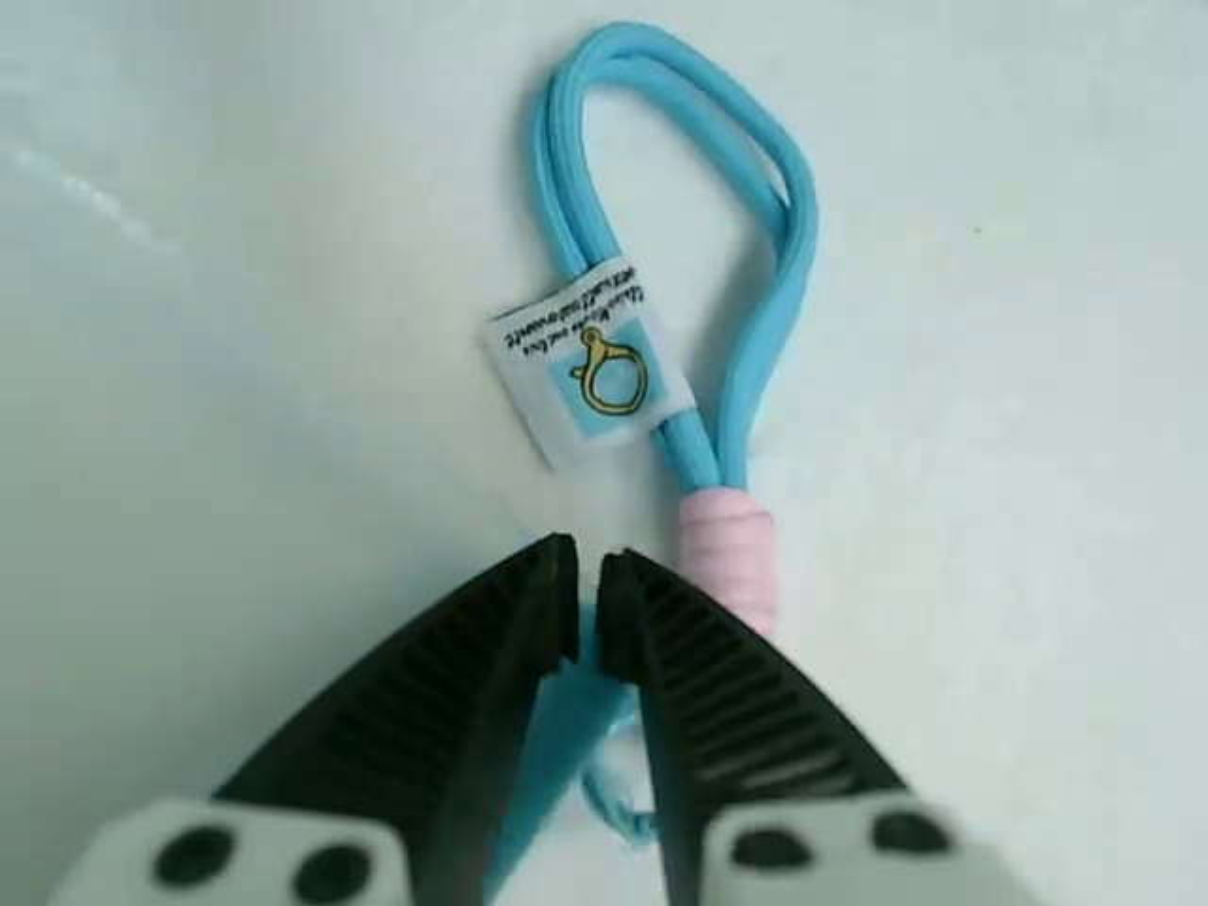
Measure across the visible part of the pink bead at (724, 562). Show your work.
Real size ≈ 1.6 cm
Edges: (680, 562), (772, 562)
Size in the image = 772 - 680 = 92 px
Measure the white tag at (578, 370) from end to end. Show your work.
Real size ≈ 3.0 cm
Edges: (515, 403), (662, 329)
Size in the image = √((662 - 515)² + (403 - 329)²) = 165 px
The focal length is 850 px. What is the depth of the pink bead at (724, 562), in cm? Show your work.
Distance from the camera = focal length × real size / size in the image = 850 × 1.6 / 92 = 14.8 cm
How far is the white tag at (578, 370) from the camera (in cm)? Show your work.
Distance from the camera = focal length × real size / size in the image = 850 × 3.0 / 165 = 15.5 cm
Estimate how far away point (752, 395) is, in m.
0.158
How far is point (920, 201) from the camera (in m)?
0.169
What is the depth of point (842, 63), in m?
0.170
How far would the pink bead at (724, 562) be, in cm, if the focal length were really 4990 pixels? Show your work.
Distance from the camera = focal length × real size / size in the image = 4990 × 1.6 / 92 = 86.8 cm
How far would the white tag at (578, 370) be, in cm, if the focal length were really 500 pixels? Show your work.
Distance from the camera = focal length × real size / size in the image = 500 × 3.0 / 165 = 9.1 cm
